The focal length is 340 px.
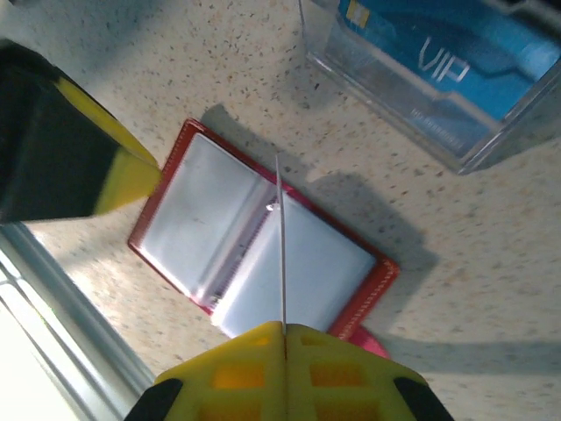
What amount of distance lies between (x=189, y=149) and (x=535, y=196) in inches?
7.35

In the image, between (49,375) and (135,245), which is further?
(49,375)

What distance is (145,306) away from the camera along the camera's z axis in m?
0.255

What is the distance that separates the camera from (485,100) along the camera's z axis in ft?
0.434

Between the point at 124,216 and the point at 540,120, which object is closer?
the point at 540,120

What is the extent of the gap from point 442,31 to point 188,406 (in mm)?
147

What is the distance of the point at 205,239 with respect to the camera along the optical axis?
216 millimetres

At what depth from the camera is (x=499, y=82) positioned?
12.5 centimetres

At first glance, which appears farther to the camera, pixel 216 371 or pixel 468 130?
pixel 468 130

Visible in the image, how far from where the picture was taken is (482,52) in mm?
124

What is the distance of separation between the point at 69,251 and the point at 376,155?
0.259 m

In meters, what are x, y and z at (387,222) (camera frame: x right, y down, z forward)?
(0.055, 0.004, 0.179)

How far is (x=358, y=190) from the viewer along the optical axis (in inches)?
7.25

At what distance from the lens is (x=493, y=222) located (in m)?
0.160

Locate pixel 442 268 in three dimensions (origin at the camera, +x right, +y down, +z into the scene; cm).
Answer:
(8.0, 2.7, 17.1)

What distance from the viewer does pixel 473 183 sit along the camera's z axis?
0.530ft

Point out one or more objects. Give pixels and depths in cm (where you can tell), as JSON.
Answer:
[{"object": "open holder", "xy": [202, 220], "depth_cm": 21.6}, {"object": "thin pale pinkish credit card", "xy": [282, 246]}]

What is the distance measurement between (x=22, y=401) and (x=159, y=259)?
0.805 feet
